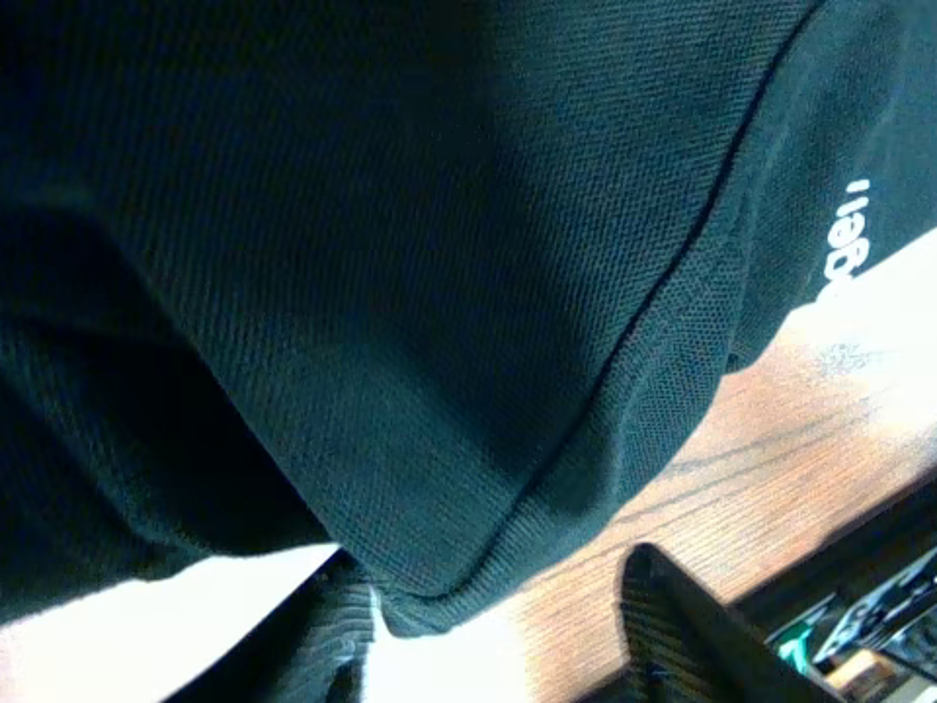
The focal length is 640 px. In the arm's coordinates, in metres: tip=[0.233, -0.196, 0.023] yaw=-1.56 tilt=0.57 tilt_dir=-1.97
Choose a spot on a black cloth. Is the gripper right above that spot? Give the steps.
Black cloth: pixel (334, 264)
Spot straight below the gripper: (473, 546)
Offset right in the picture ≈ -0.010 m
Offset up in the picture ≈ 0.047 m
Picture right, in the arm's axes = (cos(yaw), sin(yaw)) = (cos(-1.56), sin(-1.56)) = (0.011, -1.000)
Picture up, in the arm's axes = (-sin(yaw), cos(yaw)) = (1.000, 0.011)
Move = offset right · picture right + offset up · picture up = -0.010 · (0.011, -1.000) + 0.047 · (1.000, 0.011) = (0.047, 0.011) m
Target = tip + move = (0.233, -0.196) + (0.047, 0.011) = (0.280, -0.185) m
Length of the move = √(0.047² + 0.011²) = 0.048 m
Lined up (within 0.02 m)? 0.048 ≥ 0.02, so no
